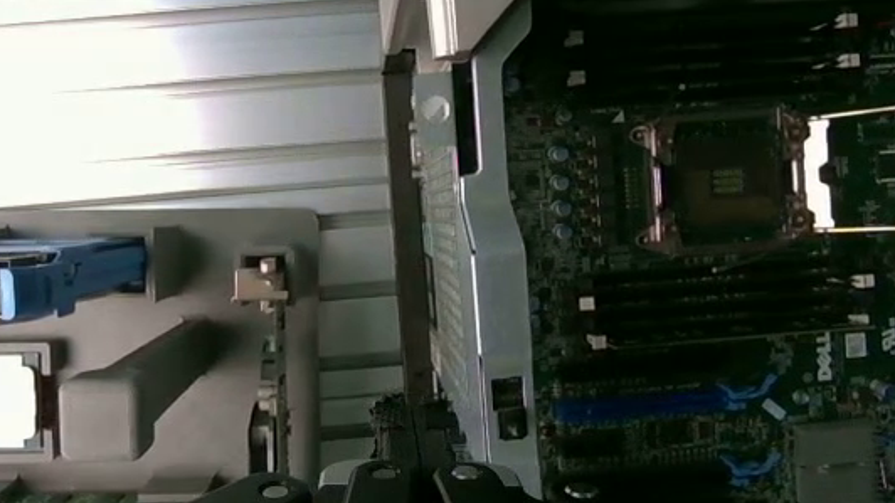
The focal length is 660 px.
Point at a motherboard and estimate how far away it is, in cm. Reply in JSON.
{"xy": [714, 177], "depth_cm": 35.1}
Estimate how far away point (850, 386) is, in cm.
35.8
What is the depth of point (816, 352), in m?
0.357
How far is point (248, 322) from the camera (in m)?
0.367
